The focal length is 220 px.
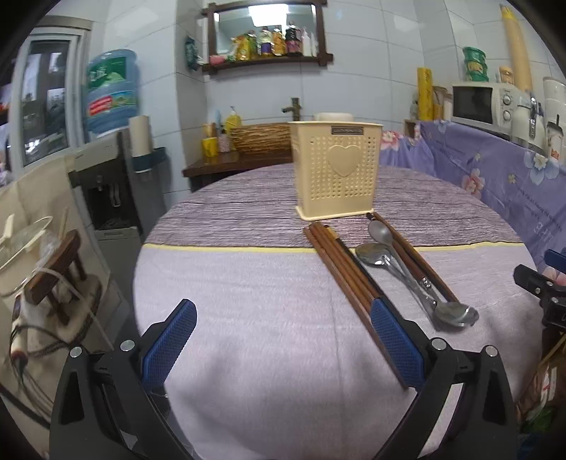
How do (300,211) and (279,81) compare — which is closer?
(300,211)

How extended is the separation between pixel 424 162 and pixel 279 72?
0.95m

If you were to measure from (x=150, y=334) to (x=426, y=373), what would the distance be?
0.345 ft

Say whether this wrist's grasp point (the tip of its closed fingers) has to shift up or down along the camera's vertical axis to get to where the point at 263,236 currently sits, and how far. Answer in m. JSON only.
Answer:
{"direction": "up", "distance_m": 0.036}

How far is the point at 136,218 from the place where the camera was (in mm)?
772

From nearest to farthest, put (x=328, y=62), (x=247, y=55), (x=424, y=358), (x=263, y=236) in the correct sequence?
1. (x=424, y=358)
2. (x=263, y=236)
3. (x=247, y=55)
4. (x=328, y=62)

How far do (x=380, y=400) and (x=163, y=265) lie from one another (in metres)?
0.29

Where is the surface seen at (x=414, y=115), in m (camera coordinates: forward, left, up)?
(1.070, -0.864, 0.806)

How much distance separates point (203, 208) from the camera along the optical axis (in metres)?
0.42

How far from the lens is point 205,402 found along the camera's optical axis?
0.12m

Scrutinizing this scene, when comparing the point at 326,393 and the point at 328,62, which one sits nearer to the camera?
the point at 326,393

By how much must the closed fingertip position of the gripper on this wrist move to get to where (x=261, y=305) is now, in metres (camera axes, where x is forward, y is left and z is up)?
(0.072, 0.021, -0.031)

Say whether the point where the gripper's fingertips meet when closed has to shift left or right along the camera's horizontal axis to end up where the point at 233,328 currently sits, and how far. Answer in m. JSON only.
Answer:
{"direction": "left", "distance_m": 0.045}

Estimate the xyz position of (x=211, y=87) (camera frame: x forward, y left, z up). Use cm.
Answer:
(104.8, 44.4, 92.2)

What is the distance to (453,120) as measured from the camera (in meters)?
0.77

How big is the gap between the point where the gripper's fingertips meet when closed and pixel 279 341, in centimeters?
6.3

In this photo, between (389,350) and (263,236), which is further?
(263,236)

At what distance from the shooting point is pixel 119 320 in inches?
34.23

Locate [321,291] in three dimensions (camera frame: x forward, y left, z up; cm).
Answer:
(21.4, -3.8, -5.5)

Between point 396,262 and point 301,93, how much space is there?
4.066ft

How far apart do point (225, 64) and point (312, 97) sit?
0.56 meters

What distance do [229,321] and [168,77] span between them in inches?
42.12

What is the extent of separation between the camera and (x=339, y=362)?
14.4cm

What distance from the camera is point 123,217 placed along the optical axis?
0.76 meters

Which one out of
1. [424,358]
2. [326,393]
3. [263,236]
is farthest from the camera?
[263,236]

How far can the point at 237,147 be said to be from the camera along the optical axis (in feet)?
3.05

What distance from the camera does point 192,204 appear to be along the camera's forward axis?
442mm
